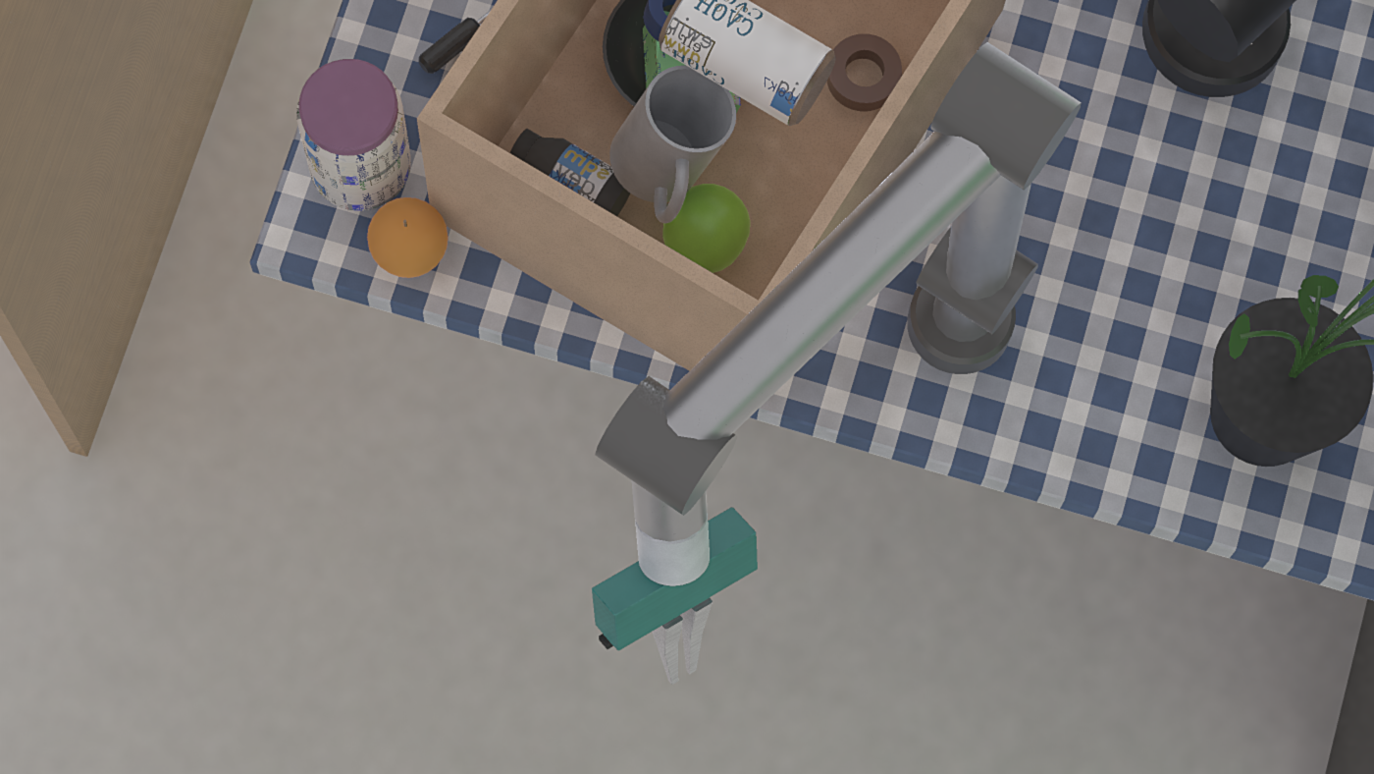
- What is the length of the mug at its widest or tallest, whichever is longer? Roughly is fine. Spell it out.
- Eleven centimetres.
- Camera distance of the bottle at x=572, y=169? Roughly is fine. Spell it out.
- Two hundred fifty-seven centimetres.
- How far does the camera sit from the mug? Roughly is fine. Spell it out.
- Two hundred fifty-six centimetres.
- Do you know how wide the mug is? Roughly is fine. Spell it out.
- Seven centimetres.
